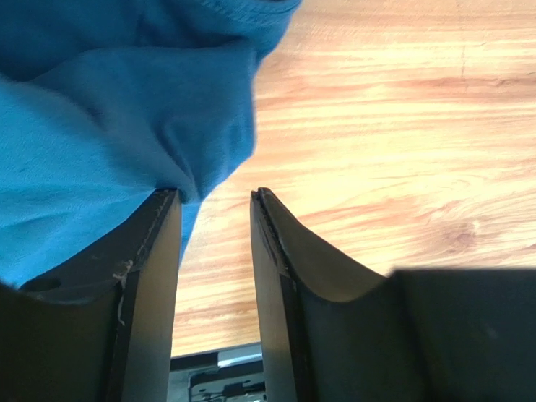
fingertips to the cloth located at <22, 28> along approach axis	4.8 centimeters
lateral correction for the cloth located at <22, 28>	left
